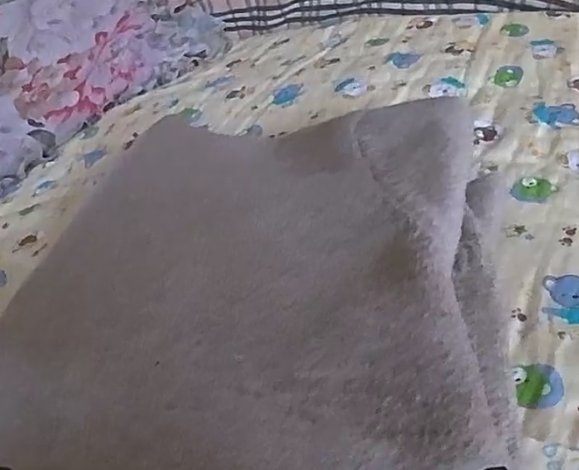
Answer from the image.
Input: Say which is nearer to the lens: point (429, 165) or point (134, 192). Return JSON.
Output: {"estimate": "point (429, 165)"}
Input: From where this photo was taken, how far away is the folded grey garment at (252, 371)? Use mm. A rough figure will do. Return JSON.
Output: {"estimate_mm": 167}
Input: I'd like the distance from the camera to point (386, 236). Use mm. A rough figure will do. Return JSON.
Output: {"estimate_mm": 194}
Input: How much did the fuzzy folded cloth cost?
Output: I can't tell its price from the photo.
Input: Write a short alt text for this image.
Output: Folded greyish-beige fleecy cloth on a yellow cartoon-print sheet.
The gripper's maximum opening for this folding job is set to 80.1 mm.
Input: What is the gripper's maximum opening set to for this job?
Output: It is set to 80.1 mm.
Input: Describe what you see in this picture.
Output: A fuzzy greyish-beige piece of fabric lies folded on a pale yellow sheet printed with cartoon animals, with floral fabric at the upper left and a plaid strip along the top.
